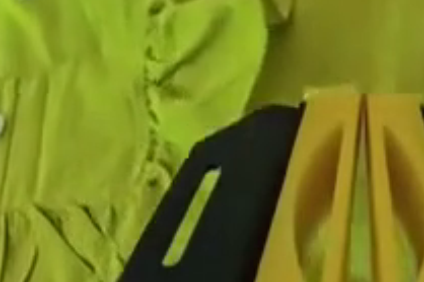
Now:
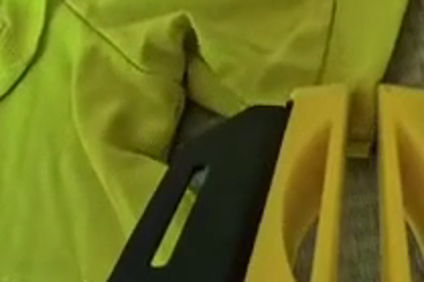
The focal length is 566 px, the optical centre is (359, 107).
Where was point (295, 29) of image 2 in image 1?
out of view
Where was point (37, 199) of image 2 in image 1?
out of view
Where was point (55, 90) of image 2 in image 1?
out of view
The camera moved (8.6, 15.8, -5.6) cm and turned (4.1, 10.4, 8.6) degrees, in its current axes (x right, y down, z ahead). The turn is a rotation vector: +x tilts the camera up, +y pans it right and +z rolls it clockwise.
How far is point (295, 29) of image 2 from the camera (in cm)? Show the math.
Match in image 1: out of view, so can't triangulate
Depth by eye: about 22.1 cm
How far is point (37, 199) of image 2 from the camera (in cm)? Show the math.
Match in image 1: out of view, so can't triangulate
Depth by eye: about 23.7 cm
